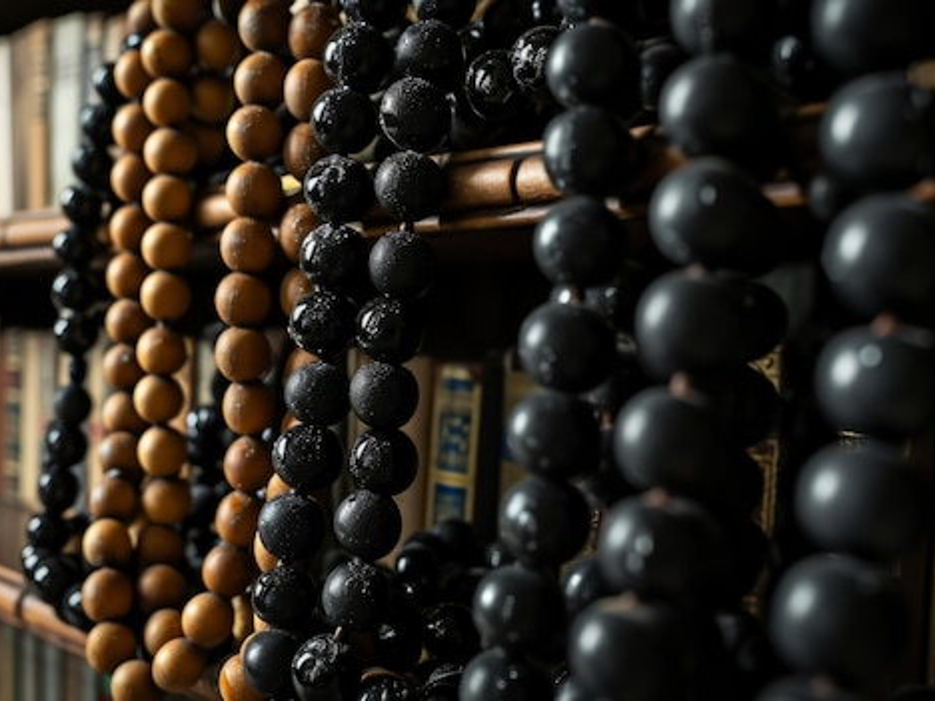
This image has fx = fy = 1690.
width across the glossy black bead at (838, 620): 2.1 cm
the large black bead at (884, 382) distance from the glossy black bead at (838, 620): 3.7 cm
